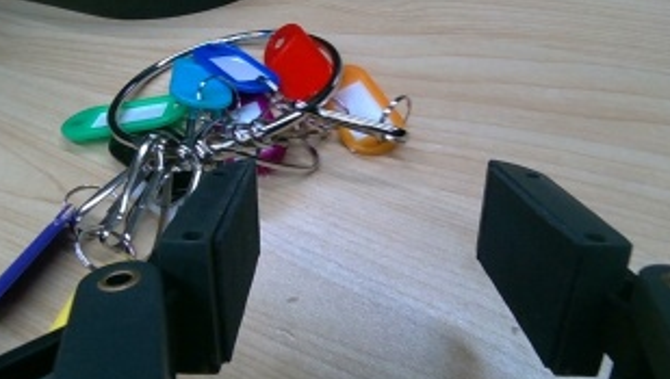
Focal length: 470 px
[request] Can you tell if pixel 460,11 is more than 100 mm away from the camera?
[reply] Yep.
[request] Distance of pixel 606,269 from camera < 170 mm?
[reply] Yep.
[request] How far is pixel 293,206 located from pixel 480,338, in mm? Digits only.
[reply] 66
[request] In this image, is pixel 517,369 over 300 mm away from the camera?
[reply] Nope.
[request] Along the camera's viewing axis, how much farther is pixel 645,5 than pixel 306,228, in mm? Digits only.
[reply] 62
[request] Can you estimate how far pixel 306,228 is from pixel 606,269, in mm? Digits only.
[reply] 88
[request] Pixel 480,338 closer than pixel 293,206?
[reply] Yep.
